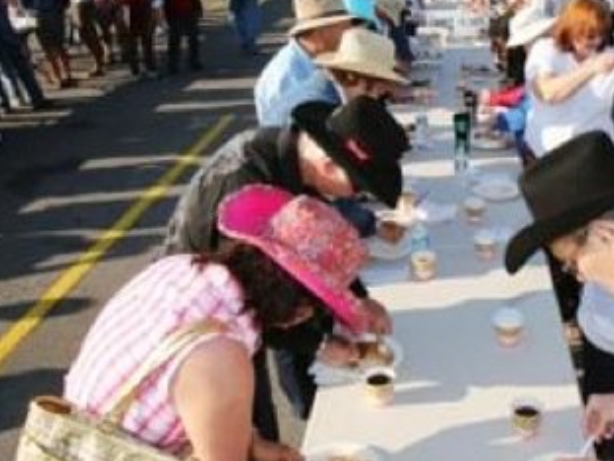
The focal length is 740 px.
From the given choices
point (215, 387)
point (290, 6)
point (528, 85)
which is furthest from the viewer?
point (290, 6)

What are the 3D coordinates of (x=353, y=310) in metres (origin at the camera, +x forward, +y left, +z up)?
(2.15, -0.14, -0.23)

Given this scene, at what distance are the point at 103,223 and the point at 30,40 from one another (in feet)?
33.9

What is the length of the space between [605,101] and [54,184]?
652 centimetres

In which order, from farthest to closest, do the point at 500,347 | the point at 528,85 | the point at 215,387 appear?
the point at 528,85, the point at 500,347, the point at 215,387

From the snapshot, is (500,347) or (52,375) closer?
(500,347)

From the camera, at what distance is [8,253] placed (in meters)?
7.40

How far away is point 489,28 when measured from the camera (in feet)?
32.6

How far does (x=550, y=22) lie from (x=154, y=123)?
7.14 meters

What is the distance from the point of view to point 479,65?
8548 millimetres

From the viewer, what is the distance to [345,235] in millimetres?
2155

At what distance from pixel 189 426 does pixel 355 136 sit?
1274 millimetres

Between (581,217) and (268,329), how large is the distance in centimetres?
92

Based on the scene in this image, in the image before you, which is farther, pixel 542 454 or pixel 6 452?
pixel 6 452

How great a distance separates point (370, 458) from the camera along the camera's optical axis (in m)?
2.62

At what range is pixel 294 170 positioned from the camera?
124 inches

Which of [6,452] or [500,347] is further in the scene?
[6,452]

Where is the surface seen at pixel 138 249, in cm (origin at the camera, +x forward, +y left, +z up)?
(720, 141, -16)

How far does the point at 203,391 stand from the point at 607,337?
1.90m

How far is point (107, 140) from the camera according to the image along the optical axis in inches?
405

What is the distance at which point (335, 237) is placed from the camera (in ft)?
6.97

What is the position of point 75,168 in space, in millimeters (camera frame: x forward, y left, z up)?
(9374, 2513, 723)

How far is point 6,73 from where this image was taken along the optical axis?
39.0 feet
